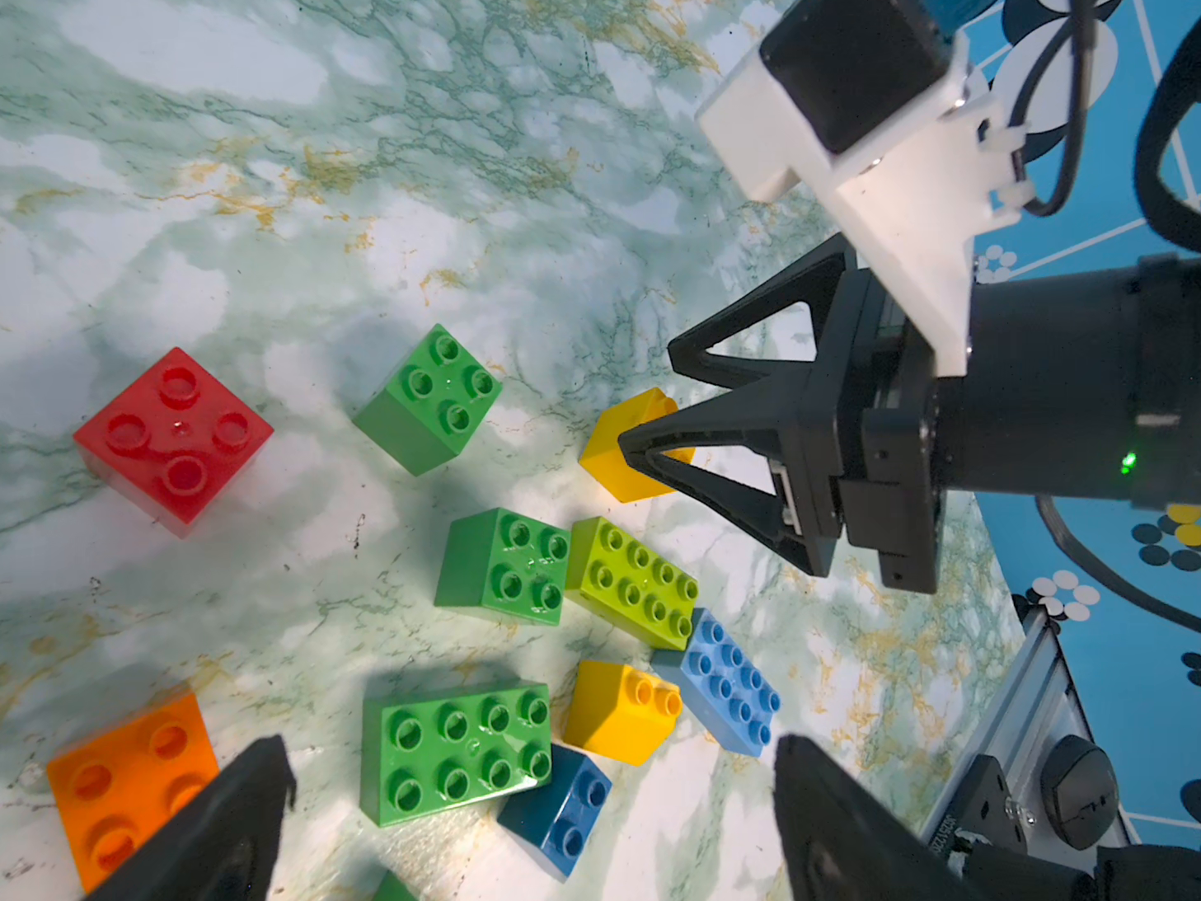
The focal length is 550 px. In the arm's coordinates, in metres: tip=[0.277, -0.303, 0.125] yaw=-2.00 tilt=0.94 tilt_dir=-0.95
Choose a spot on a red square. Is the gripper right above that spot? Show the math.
Red square: pixel (167, 444)
Spot straight below the gripper: (331, 707)
Error right in the picture ≈ -0.058 m
Error up in the picture ≈ 0.065 m
Picture right, in the arm's axes = (cos(yaw), sin(yaw)) = (cos(-2.00), sin(-2.00)) = (-0.416, -0.909)
Picture up, in the arm's axes = (-sin(yaw), cos(yaw)) = (0.909, -0.416)
Move = error right * picture right + error up * picture up = -0.058 * (-0.416, -0.909) + 0.065 * (0.909, -0.416) = (0.083, 0.026) m
Goal = tip + move = (0.277, -0.303) + (0.083, 0.026) = (0.360, -0.277) m
Length of the move = sqrt(0.083^2 + 0.026^2) = 0.087 m
Lined up (within 0.02 m)? 0.087 >= 0.02, so no
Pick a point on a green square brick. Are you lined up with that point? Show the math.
Green square brick: pixel (425, 413)
Spot straight below the gripper: (331, 707)
Error right in the picture ≈ 0.010 m
Error up in the picture ≈ 0.086 m
Picture right, in the arm's axes = (cos(yaw), sin(yaw)) = (cos(-2.00), sin(-2.00)) = (-0.416, -0.909)
Picture up, in the arm's axes = (-sin(yaw), cos(yaw)) = (0.909, -0.416)
Move = error right * picture right + error up * picture up = 0.010 * (-0.416, -0.909) + 0.086 * (0.909, -0.416) = (0.074, -0.045) m
Goal = tip + move = (0.277, -0.303) + (0.074, -0.045) = (0.351, -0.348) m
Length of the move = sqrt(0.074^2 + (-0.045)^2) = 0.087 m
Lined up (within 0.02 m)? 0.087 >= 0.02, so no
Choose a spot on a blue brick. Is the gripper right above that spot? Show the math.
Blue brick: pixel (552, 815)
Spot straight below the gripper: (331, 707)
Error right in the picture ≈ 0.070 m
Error up in the picture ≈ -0.033 m
Picture right, in the arm's axes = (cos(yaw), sin(yaw)) = (cos(-2.00), sin(-2.00)) = (-0.416, -0.909)
Picture up, in the arm's axes = (-sin(yaw), cos(yaw)) = (0.909, -0.416)
Move = error right * picture right + error up * picture up = 0.070 * (-0.416, -0.909) + (-0.033) * (0.909, -0.416) = (-0.059, -0.050) m
Goal = tip + move = (0.277, -0.303) + (-0.059, -0.050) = (0.218, -0.353) m
Length of the move = sqrt((-0.059)^2 + (-0.050)^2) = 0.077 m
Lined up (within 0.02 m)? 0.077 >= 0.02, so no
